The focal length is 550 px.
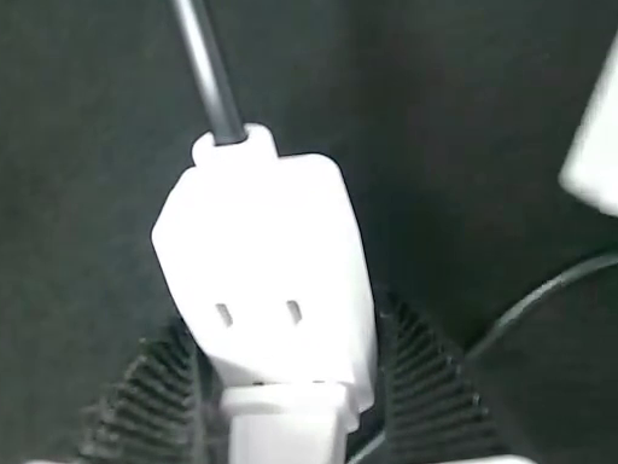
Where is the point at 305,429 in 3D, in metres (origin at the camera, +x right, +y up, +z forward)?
(-0.001, -0.036, 0.100)

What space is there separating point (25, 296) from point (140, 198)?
0.036 m

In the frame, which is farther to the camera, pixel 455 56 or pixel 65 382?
pixel 65 382

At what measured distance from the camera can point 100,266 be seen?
0.408 feet

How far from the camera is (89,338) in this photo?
0.129 m

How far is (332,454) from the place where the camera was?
0.323ft

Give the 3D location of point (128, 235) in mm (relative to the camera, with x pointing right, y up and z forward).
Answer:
(-40, -1, 122)

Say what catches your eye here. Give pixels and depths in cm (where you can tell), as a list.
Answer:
- white outlet socket [269,254]: 9.2 cm
- thin black wire [538,295]
- black cable [203,61]

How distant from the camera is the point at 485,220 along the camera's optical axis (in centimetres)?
12.0

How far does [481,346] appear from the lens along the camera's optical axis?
0.421 feet

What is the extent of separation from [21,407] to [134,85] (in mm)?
83

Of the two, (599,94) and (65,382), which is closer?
(599,94)

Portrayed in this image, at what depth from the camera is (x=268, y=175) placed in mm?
92

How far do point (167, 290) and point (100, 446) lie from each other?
0.045 m

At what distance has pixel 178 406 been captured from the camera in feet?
0.309

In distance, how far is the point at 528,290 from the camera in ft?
0.406

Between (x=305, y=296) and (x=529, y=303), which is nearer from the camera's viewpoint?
(x=305, y=296)

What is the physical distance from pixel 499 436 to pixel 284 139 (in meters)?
0.070
